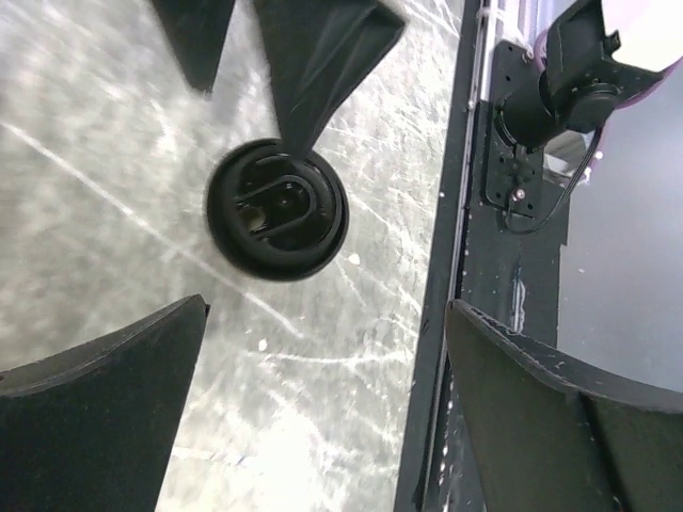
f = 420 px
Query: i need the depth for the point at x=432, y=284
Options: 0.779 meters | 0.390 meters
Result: 0.390 meters
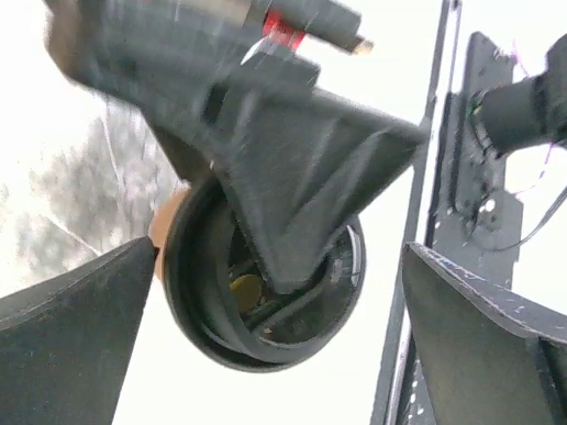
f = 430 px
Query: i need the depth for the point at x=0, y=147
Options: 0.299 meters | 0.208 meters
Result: 0.208 meters
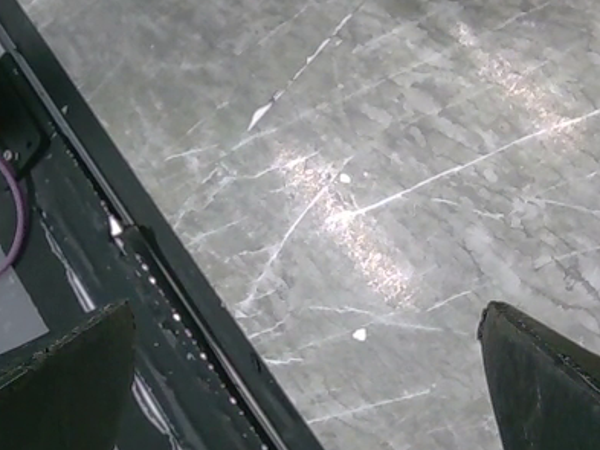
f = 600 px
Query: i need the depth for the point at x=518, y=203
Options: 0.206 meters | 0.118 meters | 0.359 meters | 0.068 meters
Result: 0.359 meters
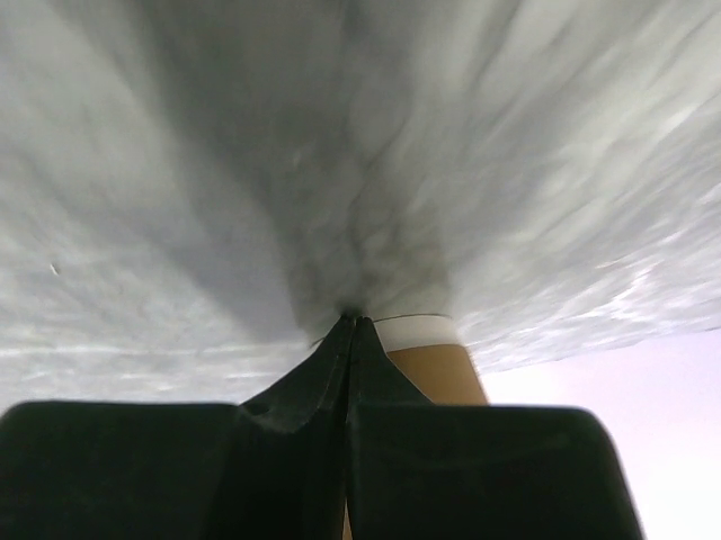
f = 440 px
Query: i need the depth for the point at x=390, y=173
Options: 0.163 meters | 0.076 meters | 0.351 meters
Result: 0.076 meters
